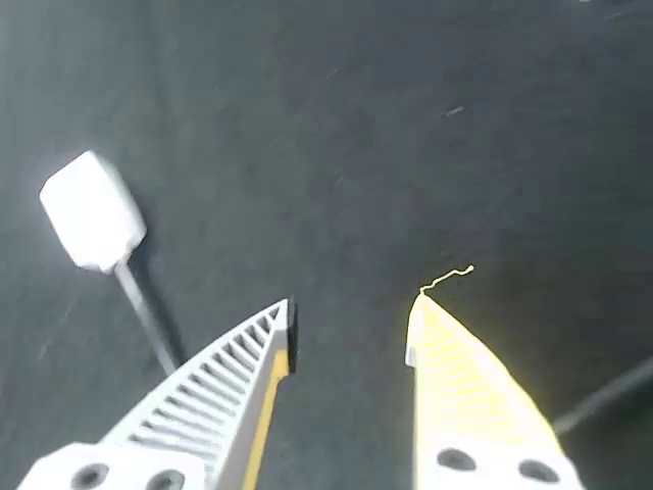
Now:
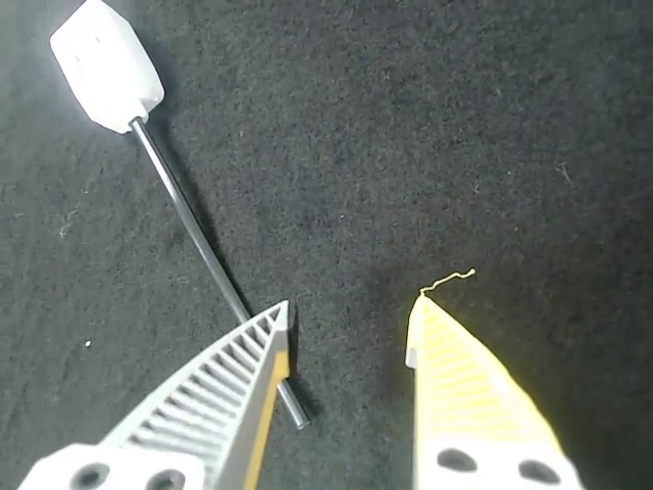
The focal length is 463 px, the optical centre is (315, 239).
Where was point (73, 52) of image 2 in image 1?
[66, 196]
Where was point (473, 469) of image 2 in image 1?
on the gripper
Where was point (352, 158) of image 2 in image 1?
[306, 304]
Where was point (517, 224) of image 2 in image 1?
hidden
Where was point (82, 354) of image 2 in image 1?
hidden
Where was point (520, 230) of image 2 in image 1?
hidden
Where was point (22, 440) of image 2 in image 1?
out of view
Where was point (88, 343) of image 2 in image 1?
hidden
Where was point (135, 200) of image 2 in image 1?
[112, 327]
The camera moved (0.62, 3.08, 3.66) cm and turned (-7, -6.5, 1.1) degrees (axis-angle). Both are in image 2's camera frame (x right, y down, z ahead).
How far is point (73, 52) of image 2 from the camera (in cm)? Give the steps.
Same point in image 1: (66, 196)
Lens distortion: small
Without the rotation = (66, 196) rotated by (7, 6.5, -1.1) degrees = (125, 146)
Shift in y = 146 - 52 = 94 px
Pixels from centre = 146 - 239 = -93 px
Depth = (focal length × move down - pixels from centre × move ahead) / shift = (463 × 3.08 - (-93) × 3.66) / 94 = (1426.04 - (-340.38)) / 94 = 1766.42 / 94 = 18.8 cm
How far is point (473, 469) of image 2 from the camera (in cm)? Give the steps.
Same point in image 1: it moves with the camera, so can't triangulate
Depth ≈ 7.4 cm
